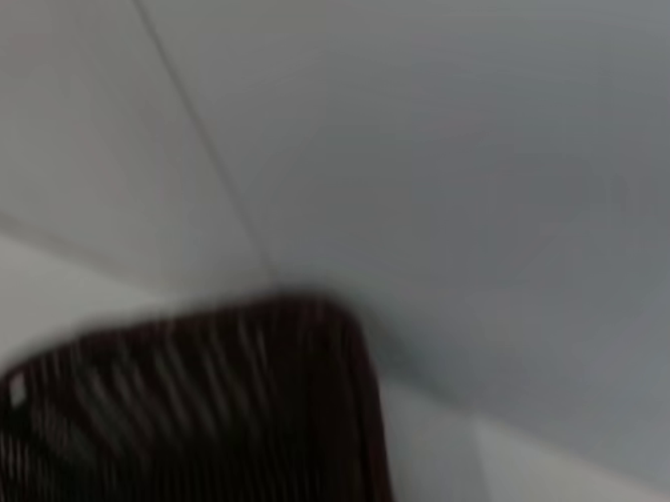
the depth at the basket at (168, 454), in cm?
Looks like 45.8 centimetres.
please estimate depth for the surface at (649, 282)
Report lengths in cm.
Approximately 27.4 centimetres.
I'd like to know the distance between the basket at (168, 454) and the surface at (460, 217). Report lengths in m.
Roughly 0.245 metres.
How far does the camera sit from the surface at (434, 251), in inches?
13.1 inches or so.
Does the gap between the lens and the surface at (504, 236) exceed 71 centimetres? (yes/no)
No.
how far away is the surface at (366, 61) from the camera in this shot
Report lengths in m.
0.265 metres.
